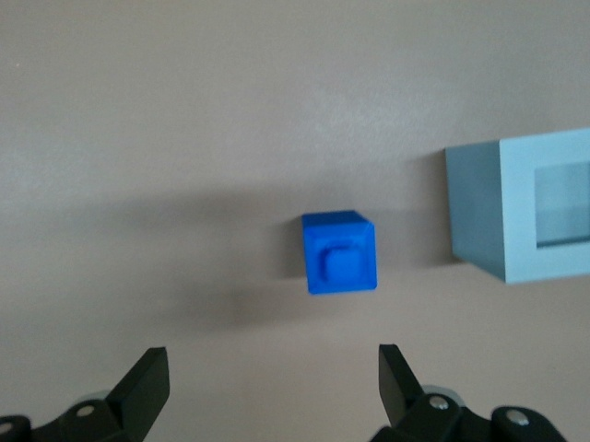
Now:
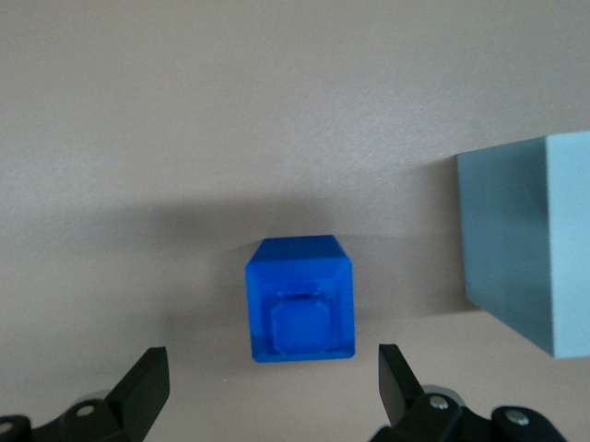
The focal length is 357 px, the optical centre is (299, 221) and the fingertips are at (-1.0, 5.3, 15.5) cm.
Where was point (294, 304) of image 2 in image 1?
[339, 253]
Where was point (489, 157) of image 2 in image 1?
[466, 153]
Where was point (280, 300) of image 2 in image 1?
[329, 251]
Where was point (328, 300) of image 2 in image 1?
[360, 250]
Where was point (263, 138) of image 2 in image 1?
[301, 139]
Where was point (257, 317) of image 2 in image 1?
[313, 263]
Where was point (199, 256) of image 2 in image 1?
[253, 228]
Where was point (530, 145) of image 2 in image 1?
[490, 147]
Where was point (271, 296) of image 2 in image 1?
[323, 249]
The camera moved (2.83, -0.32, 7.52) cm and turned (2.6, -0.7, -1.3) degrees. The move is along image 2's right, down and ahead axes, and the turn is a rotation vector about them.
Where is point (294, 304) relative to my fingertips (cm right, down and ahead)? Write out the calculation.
Same point in image 1: (339, 253)
Lens distortion: small
With the camera's turn undone = (339, 253) rotated by (-2.6, 0.7, 1.3) degrees = (343, 270)
Parallax in x = 343 - 294 = 49 px
Pixels from centre = 343 - 299 = 44 px
Depth = (focal length × move right - pixels from centre × move ahead) / parallax = (357 × 2.83 - 44 × 7.52) / 49 = (1010.31 - 330.88) / 49 = 679.43 / 49 = 13.9 cm
Right of the camera = (x - centre x) × depth / focal length = (294 - 299) × 13.9 / 357 = -0.2 cm
Down from the camera = (y - centre y) × depth / focal length = (304 - 221) × 13.9 / 357 = 3.2 cm
Offset = (right, down, depth) - fingertips = (-0.2, 3.2, 13.9) - (-1.0, 5.3, 15.5) = (0.8, -2.1, -1.6) cm
Between the fingers? no
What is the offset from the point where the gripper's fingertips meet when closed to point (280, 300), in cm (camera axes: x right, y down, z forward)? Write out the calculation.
Same point in image 1: (329, 251)
Lens distortion: small
With the camera's turn undone = (329, 251) rotated by (-2.6, 0.7, 1.3) degrees = (333, 268)
Parallax in x = 333 - 280 = 53 px
Pixels from centre = 333 - 299 = 34 px
Depth = (focal length × move right - pixels from centre × move ahead) / parallax = (357 × 2.83 - 34 × 7.52) / 53 = (1010.31 - 255.68) / 53 = 754.63 / 53 = 14.2 cm
Right of the camera = (x - centre x) × depth / focal length = (280 - 299) × 14.2 / 357 = -0.8 cm
Down from the camera = (y - centre y) × depth / focal length = (300 - 221) × 14.2 / 357 = 3.1 cm
Offset = (right, down, depth) - fingertips = (-0.8, 3.1, 14.2) - (-1.0, 5.3, 15.5) = (0.2, -2.2, -1.3) cm
Between the fingers? no
